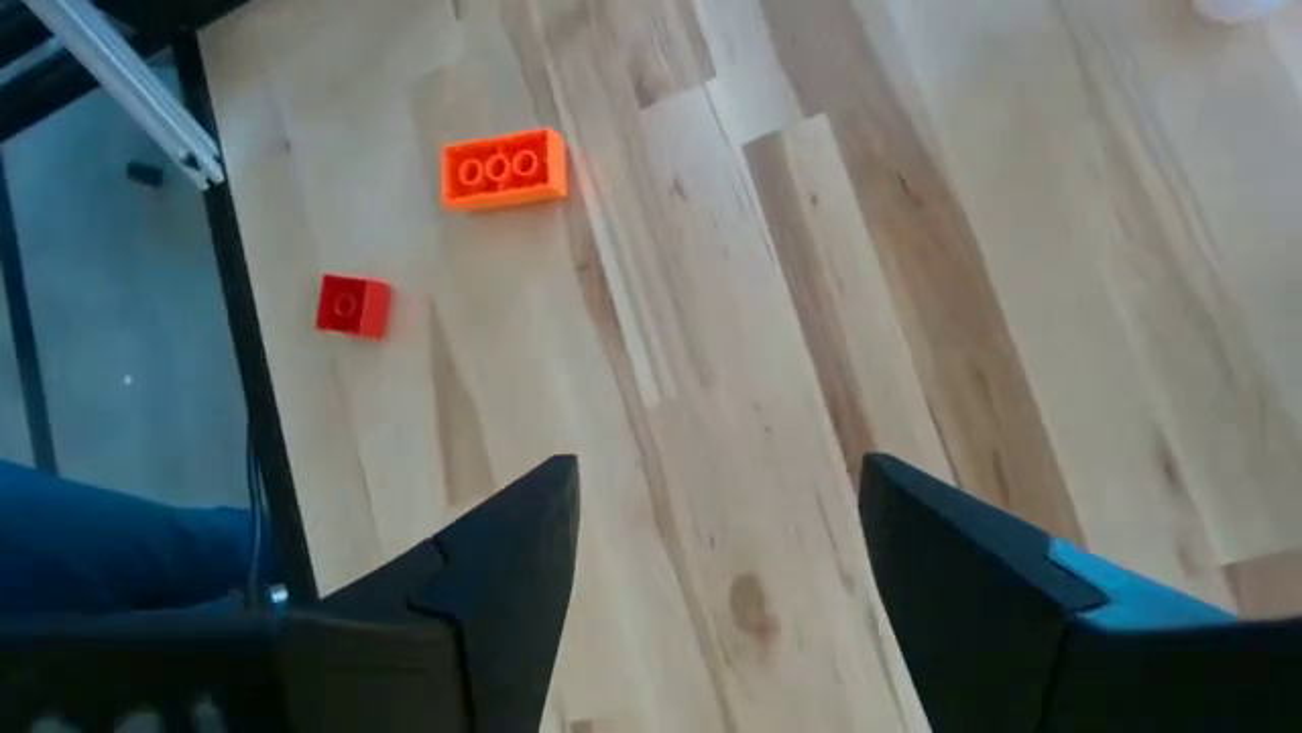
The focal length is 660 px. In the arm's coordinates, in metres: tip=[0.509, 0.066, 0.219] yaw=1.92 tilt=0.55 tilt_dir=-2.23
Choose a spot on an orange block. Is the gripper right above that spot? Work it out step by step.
Orange block: at (503, 172)
Going straight down, the gripper lands at: (827, 449)
Error right in the picture: about -0.166 m
Error up in the picture: about 0.148 m
Picture right, in the arm's axes = (cos(yaw), sin(yaw)) = (cos(1.92), sin(1.92)) = (-0.342, 0.940)
Picture up, in the arm's axes = (-sin(yaw), cos(yaw)) = (-0.940, -0.342)
Move = error right * picture right + error up * picture up = -0.166 * (-0.342, 0.940) + 0.148 * (-0.940, -0.342) = (-0.082, -0.207) m
Target = tip + move = (0.509, 0.066) + (-0.082, -0.207) = (0.427, -0.141) m
Length of the move = sqrt((-0.082)^2 + (-0.207)^2) = 0.223 m
Lined up (within 0.02 m)? 0.223 >= 0.02, so no
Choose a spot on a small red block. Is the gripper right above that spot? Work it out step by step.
Small red block: at (350, 308)
Going straight down, the gripper lands at: (827, 449)
Error right in the picture: about -0.256 m
Error up in the picture: about 0.075 m
Picture right, in the arm's axes = (cos(yaw), sin(yaw)) = (cos(1.92), sin(1.92)) = (-0.342, 0.940)
Picture up, in the arm's axes = (-sin(yaw), cos(yaw)) = (-0.940, -0.342)
Move = error right * picture right + error up * picture up = -0.256 * (-0.342, 0.940) + 0.075 * (-0.940, -0.342) = (0.017, -0.266) m
Target = tip + move = (0.509, 0.066) + (0.017, -0.266) = (0.526, -0.200) m
Length of the move = sqrt(0.017^2 + (-0.266)^2) = 0.267 m
Lined up (within 0.02 m)? 0.267 >= 0.02, so no
